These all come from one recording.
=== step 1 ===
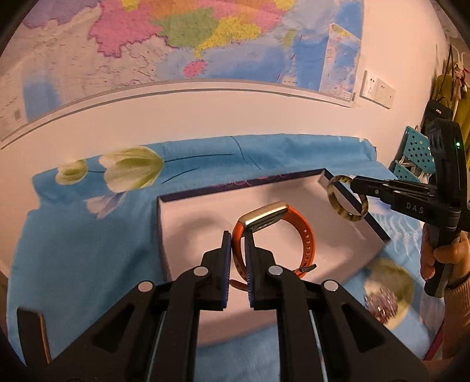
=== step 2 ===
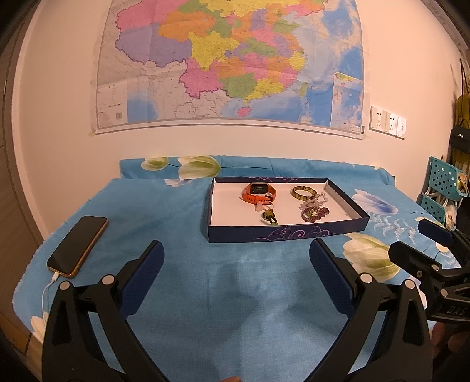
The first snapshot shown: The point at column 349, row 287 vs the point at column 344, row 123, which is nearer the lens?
The point at column 349, row 287.
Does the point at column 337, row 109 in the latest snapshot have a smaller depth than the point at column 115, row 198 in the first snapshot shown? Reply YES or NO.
NO.
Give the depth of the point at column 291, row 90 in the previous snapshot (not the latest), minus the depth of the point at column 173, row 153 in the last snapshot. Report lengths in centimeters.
-19.0 centimetres.
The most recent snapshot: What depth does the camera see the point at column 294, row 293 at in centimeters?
Approx. 18.3 centimetres.
